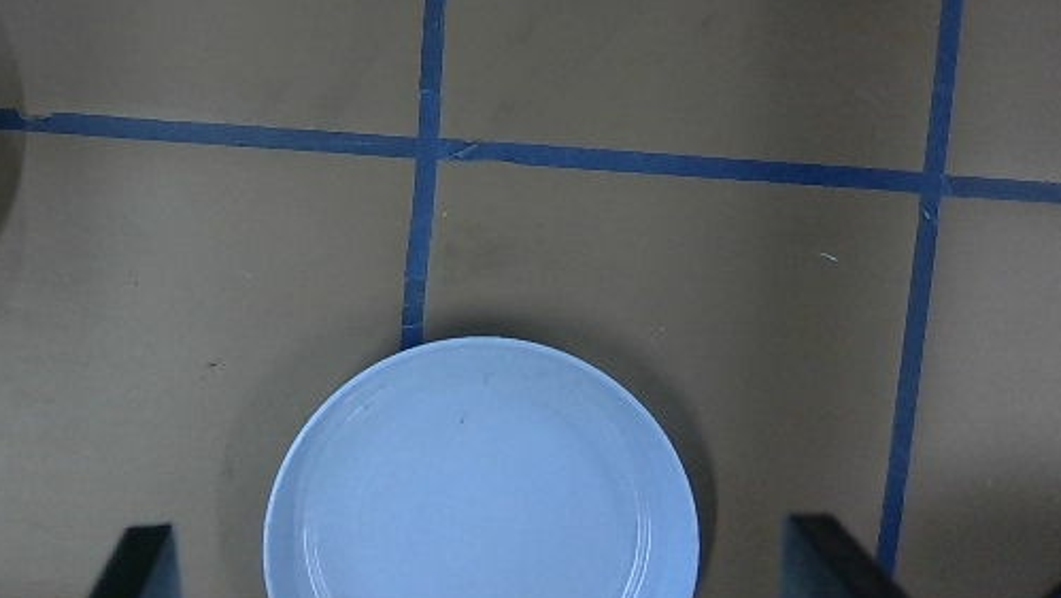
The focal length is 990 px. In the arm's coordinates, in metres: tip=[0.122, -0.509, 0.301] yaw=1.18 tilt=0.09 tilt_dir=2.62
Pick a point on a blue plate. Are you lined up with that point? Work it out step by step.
Blue plate: pixel (483, 524)
Spot straight below the gripper: (424, 296)
Gap right in the image ~ 0.026 m
Gap up in the image ~ -0.113 m
Image right, in the arm's axes = (cos(yaw), sin(yaw)) = (cos(1.18), sin(1.18)) = (0.381, 0.925)
Image up, in the arm's axes = (-sin(yaw), cos(yaw)) = (-0.925, 0.381)
Move = gap right * image right + gap up * image up = 0.026 * (0.381, 0.925) + (-0.113) * (-0.925, 0.381) = (0.114, -0.019) m
Goal = tip + move = (0.122, -0.509) + (0.114, -0.019) = (0.236, -0.528) m
Length of the move = sqrt(0.114**2 + (-0.019)**2) = 0.116 m
Lined up (within 0.02 m)? 0.116 >= 0.02, so no
